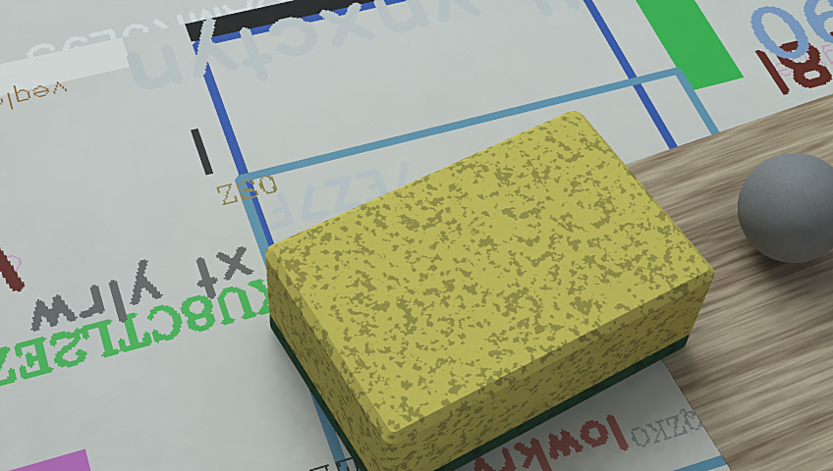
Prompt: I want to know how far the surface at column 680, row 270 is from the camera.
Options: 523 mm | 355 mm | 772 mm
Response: 355 mm

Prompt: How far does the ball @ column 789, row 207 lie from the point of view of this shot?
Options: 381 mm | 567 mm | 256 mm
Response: 381 mm

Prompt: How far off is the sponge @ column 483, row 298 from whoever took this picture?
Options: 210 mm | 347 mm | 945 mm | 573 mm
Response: 347 mm

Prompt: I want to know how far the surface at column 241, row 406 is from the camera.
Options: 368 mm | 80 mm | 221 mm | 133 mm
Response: 368 mm

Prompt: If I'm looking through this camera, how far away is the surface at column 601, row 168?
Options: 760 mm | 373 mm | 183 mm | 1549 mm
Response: 373 mm

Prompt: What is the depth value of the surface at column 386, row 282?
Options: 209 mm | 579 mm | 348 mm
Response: 348 mm

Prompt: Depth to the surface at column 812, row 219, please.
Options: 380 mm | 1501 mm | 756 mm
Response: 380 mm

